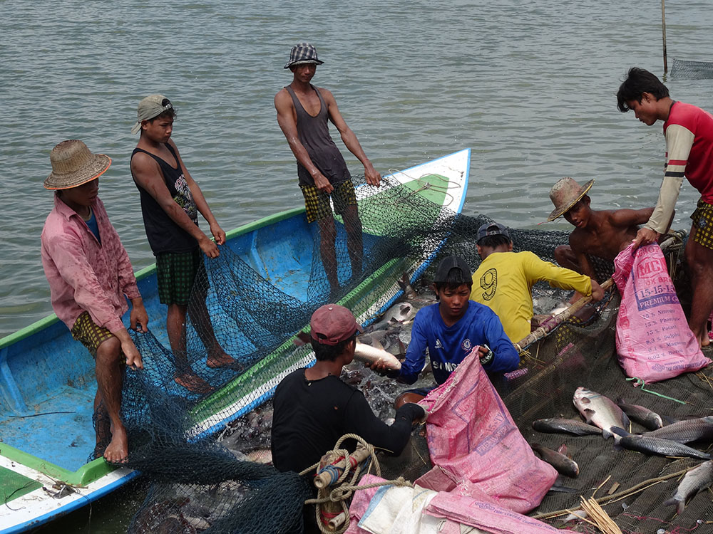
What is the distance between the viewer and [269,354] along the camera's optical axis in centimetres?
597

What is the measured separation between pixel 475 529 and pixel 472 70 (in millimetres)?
15255

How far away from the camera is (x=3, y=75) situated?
1638cm

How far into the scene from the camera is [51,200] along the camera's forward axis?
11.4 meters

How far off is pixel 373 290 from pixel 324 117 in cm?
174

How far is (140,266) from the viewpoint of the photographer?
9.70 metres

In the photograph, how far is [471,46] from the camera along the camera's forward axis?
19.1 m

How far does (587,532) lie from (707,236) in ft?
8.62

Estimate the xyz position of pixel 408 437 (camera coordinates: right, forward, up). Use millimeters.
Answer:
(270, 3789, -891)

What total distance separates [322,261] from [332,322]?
3303mm

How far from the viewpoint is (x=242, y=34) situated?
1991 cm

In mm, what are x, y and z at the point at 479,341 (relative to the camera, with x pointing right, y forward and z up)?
(760, 4488, -461)

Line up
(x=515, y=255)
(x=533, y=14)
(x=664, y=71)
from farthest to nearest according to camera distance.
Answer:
(x=533, y=14), (x=664, y=71), (x=515, y=255)

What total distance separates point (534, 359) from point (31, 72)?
50.5 feet

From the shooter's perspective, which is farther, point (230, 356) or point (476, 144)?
point (476, 144)

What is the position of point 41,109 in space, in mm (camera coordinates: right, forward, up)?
(-6318, 14570, 3170)

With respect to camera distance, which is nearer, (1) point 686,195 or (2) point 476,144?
(1) point 686,195

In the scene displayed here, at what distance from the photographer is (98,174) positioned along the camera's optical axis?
4570 mm

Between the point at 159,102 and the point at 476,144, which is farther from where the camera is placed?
the point at 476,144

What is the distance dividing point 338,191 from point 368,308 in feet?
3.85

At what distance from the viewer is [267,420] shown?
223 inches

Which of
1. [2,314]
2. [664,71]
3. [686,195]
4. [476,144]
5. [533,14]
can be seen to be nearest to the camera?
[2,314]

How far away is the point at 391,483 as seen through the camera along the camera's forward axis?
352 centimetres
